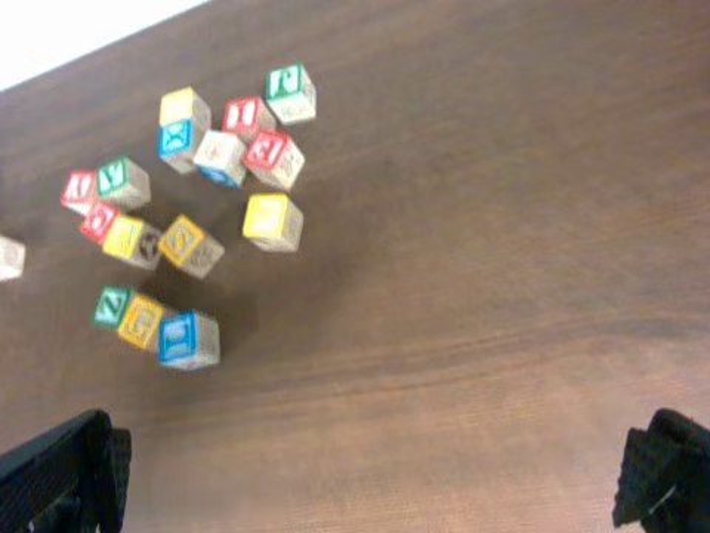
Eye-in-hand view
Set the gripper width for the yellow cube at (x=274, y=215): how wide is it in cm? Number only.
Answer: 4.0
